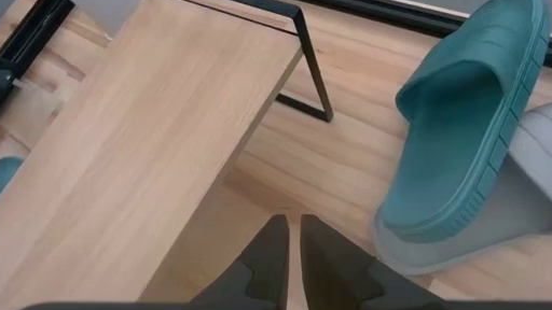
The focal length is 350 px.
- Pixel x=333, y=166 is how far from the camera? Tell me briefly.
- 15.3 in.
- does pixel x=551, y=196 sit further than 7 in away from the lens
Return a boolean.
- True
- Compute the depth of pixel x=94, y=121 in camera coordinates. Tell me briefly.
- About 12.7 in from the camera.
- What distance separates pixel x=472, y=82 from the camera? Tell me briefly.
- Close to 12.2 in.
- Pixel x=540, y=182 and pixel x=320, y=78: which one is nearer to the camera? Tell me briefly.
- Pixel x=540, y=182, it seems.
